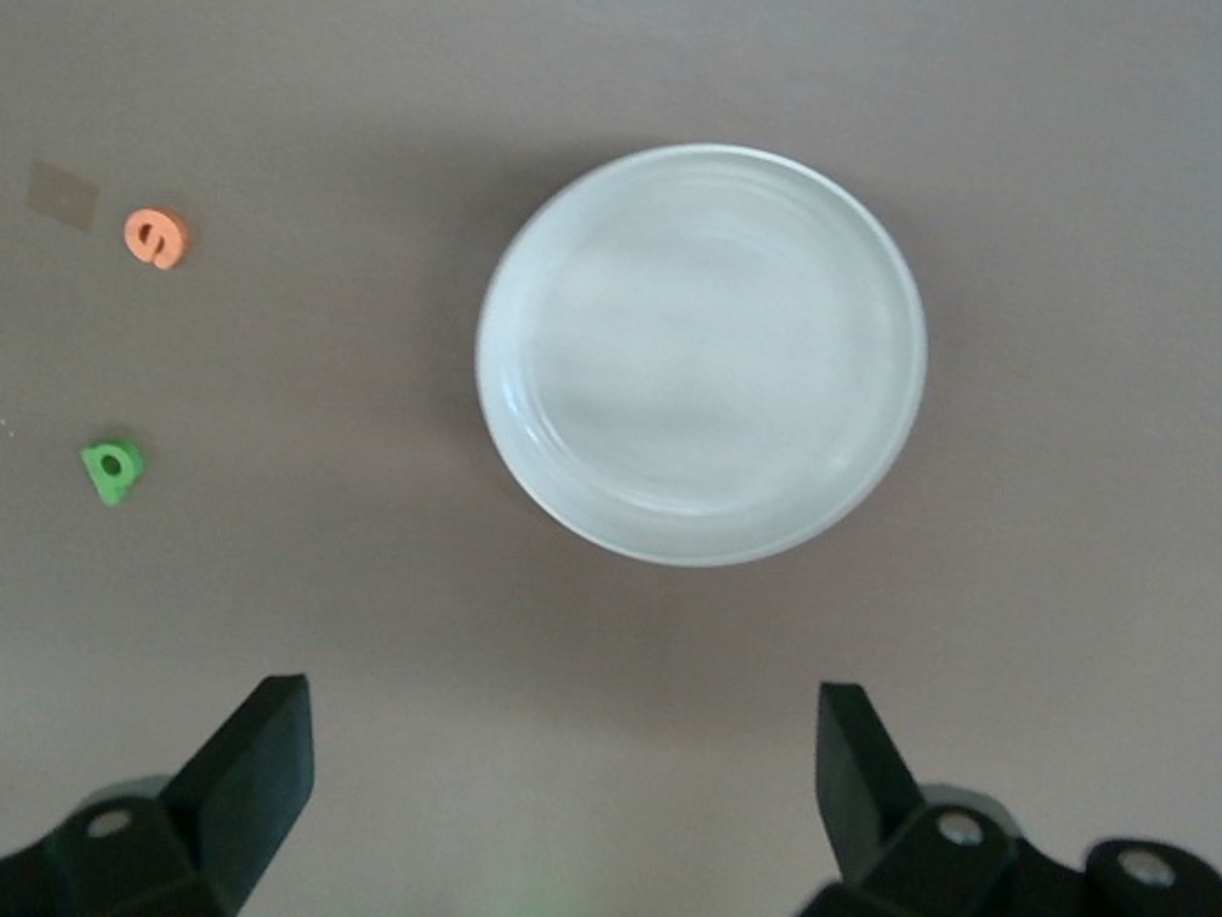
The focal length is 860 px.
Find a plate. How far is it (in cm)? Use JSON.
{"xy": [700, 348], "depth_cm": 40.2}
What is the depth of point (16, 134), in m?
0.379
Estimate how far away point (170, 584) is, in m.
0.461
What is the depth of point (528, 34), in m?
0.360
